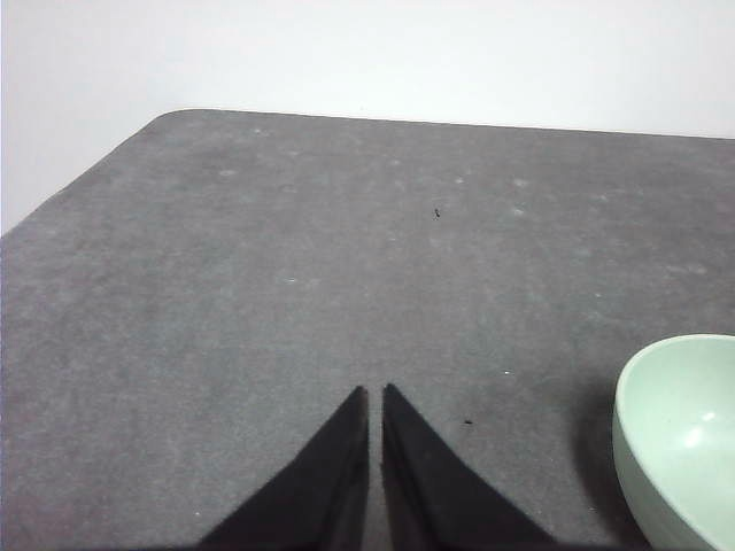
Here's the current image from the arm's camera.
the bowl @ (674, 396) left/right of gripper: right
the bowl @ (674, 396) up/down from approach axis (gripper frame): down 7 centimeters
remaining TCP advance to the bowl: 11 centimeters
